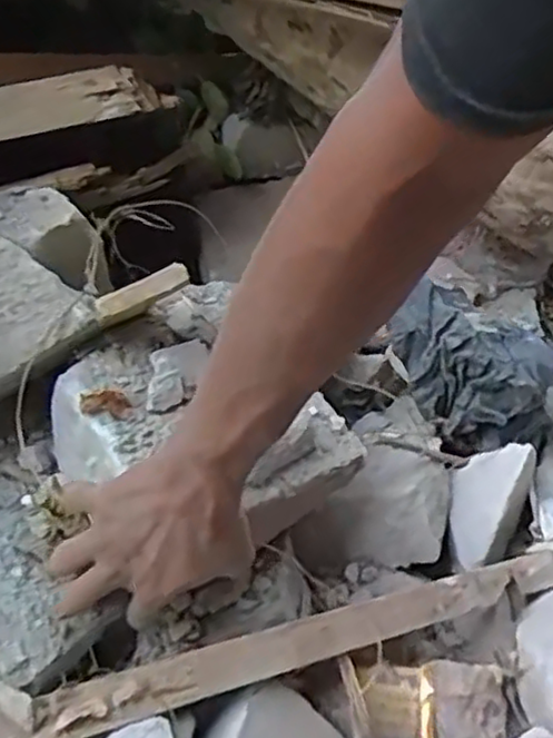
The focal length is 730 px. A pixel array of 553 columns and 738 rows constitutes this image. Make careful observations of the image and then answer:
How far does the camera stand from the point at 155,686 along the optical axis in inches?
19.80

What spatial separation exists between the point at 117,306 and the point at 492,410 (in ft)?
1.205

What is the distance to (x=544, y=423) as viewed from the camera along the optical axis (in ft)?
2.422

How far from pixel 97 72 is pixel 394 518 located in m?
0.478

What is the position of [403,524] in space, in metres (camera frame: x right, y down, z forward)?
(0.113, 0.130, 0.668)

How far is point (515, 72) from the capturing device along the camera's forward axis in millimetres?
217

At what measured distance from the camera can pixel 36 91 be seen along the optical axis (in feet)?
2.128

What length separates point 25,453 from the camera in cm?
58.4

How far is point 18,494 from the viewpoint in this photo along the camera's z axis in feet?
1.873

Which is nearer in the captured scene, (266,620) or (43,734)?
(43,734)

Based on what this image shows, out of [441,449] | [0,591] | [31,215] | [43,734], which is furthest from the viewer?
[441,449]

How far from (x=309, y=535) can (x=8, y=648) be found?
26.5 centimetres

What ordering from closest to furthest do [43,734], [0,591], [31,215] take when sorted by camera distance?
[43,734]
[0,591]
[31,215]

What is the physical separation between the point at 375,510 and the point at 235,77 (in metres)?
0.506

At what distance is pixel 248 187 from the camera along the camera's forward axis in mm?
887

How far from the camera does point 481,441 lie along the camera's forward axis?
725 millimetres

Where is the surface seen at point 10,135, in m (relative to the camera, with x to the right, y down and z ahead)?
(-0.243, -0.216, 0.660)

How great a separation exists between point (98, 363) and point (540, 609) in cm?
38.8

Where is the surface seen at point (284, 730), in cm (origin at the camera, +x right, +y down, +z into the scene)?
(0.7, 23.1, 53.1)

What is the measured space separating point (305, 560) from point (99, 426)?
252 mm

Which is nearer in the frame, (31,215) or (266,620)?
(266,620)

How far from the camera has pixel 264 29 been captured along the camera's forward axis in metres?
0.665

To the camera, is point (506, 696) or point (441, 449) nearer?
point (506, 696)
